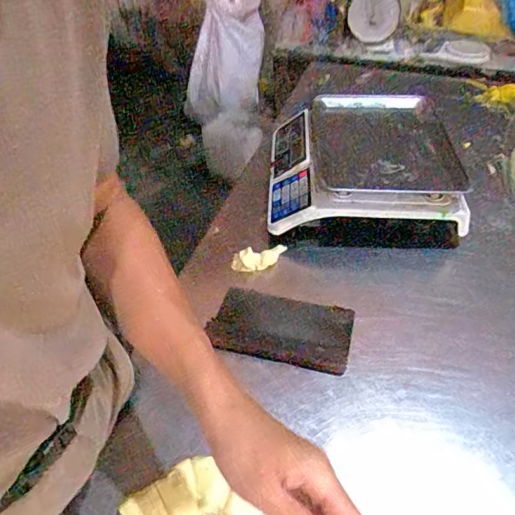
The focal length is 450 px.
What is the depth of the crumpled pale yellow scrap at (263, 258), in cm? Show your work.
Opposite edges: (234, 254), (286, 250)
Actual size ≈ 8.7 cm
Apparent size = sqrt((286 - 234)^2 + (254 - 250)^2) = 52 px
Distance from the camera = focal length * actual size / apparent size = 450 * 8.7 / 52 = 75.3 cm
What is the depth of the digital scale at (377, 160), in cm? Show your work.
Opposite edges: (269, 176), (467, 177)
Actual size ≈ 38.0 cm
Apparent size = sqrt((467 - 269)^2 + (177 - 176)^2) = 198 px
Distance from the camera = focal length * actual size / apparent size = 450 * 38.0 / 198 = 86.4 cm
